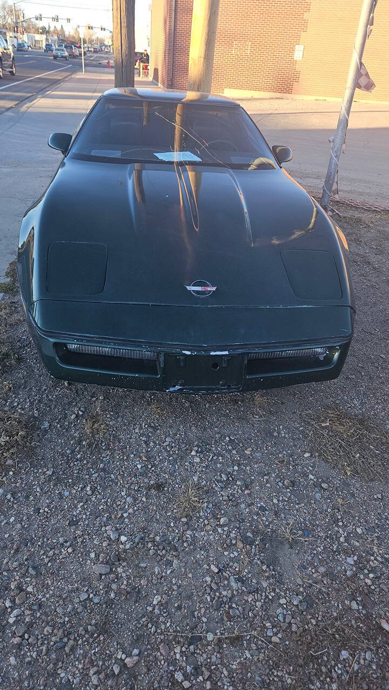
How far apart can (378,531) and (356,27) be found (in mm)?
19654

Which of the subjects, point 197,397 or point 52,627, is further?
point 197,397

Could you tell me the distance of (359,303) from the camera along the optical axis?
3.64m

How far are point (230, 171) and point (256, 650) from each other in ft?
8.84

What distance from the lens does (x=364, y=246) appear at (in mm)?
4898

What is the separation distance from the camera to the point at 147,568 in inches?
63.8

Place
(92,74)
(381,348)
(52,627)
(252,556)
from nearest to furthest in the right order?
(52,627) → (252,556) → (381,348) → (92,74)

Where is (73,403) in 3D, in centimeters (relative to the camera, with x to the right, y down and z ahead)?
(-66, 32, 238)

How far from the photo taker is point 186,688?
4.28 feet

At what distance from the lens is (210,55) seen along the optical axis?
19.8ft

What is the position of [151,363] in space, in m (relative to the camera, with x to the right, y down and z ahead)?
(-0.19, 0.08, 1.92)

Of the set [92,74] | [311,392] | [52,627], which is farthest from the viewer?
[92,74]

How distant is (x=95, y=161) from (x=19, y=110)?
11.3 metres

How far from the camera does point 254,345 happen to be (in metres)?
1.89

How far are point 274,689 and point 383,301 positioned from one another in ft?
10.2

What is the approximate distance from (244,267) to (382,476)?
1192mm

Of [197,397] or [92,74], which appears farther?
[92,74]

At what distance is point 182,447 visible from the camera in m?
2.16

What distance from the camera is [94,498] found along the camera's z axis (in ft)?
6.16

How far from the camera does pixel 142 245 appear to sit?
7.11 ft

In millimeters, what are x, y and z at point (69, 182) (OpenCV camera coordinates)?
(-753, -979, 2629)

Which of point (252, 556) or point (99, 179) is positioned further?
point (99, 179)

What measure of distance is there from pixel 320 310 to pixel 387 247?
341 centimetres
